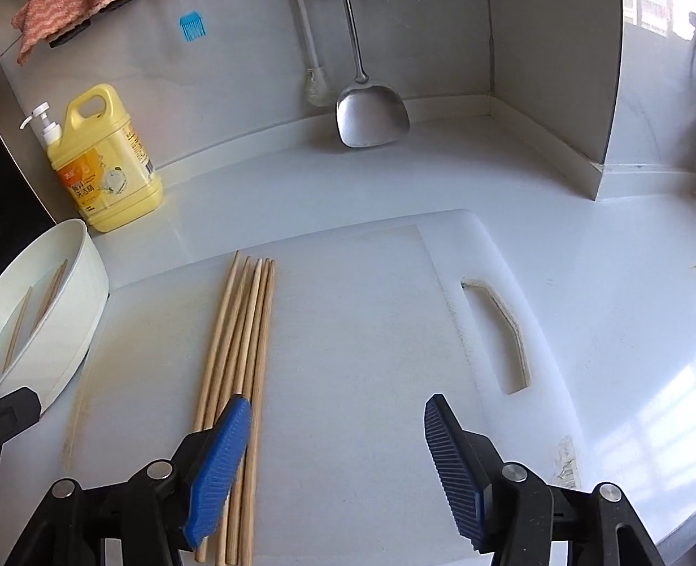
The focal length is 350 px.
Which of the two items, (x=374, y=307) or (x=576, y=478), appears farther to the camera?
(x=374, y=307)

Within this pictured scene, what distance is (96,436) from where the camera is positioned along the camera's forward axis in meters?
0.208

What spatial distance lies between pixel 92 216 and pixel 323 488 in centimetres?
51.4

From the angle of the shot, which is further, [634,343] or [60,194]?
[60,194]

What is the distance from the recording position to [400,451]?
177 millimetres

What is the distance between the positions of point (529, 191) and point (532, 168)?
60 millimetres

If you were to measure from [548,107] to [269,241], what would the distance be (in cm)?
39.5

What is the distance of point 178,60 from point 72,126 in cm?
17.7

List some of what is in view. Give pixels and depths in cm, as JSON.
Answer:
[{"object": "board", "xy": [364, 361], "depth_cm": 22.2}]

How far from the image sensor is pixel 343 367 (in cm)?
22.1

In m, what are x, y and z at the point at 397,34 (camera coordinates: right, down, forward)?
(0.074, -0.369, 0.414)

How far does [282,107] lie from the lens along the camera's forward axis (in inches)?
18.61

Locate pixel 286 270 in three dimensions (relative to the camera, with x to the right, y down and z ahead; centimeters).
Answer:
(-5.2, -1.1, 29.3)

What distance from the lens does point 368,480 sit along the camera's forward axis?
168mm

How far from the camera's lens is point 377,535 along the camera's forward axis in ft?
0.481

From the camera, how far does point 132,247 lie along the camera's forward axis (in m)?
0.403

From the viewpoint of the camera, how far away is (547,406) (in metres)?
0.179

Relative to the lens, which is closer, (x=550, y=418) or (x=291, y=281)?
(x=550, y=418)
